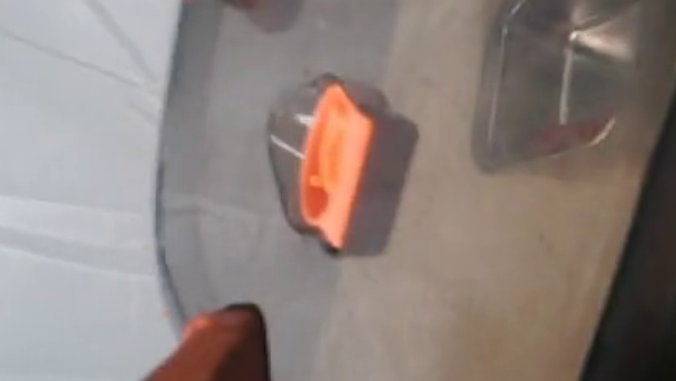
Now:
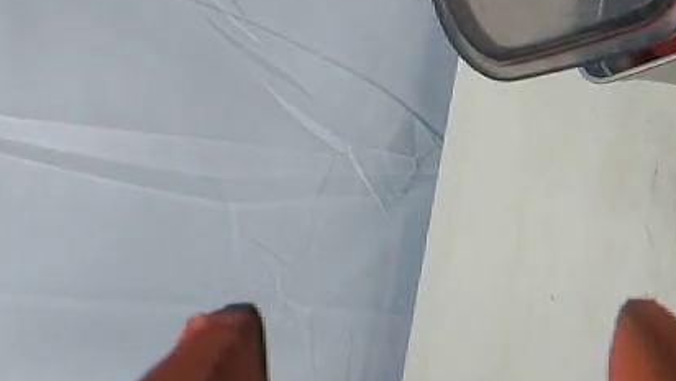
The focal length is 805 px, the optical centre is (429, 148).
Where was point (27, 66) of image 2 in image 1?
out of view
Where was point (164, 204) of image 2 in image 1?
[65, 273]
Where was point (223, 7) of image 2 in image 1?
[139, 83]
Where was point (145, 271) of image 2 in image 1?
[40, 341]
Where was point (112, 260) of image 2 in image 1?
[7, 329]
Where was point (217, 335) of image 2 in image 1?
on the gripper
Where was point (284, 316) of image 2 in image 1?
out of view
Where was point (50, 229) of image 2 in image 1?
out of view
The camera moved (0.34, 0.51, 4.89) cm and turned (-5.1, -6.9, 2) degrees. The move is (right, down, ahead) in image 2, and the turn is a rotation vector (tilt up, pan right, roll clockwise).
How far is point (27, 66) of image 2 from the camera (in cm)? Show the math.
Match in image 1: out of view, so can't triangulate
Depth ≈ 67.5 cm
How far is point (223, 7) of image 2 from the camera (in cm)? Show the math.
Match in image 1: (139, 83)
Lens distortion: small
Without the rotation = (139, 83) rotated by (5.1, 6.9, -2) degrees = (239, 22)
Disparity in x = 239 - 223 = 16 px
Pixels from centre = 239 - 429 = -190 px
Depth = (focal length * move right - pixels from centre * move ahead) / disparity = (805 * 0.34 - (-190) * 4.89) / 16 = (273.7 - (-929.1)) / 16 = 1202.8 / 16 = 75.2 cm
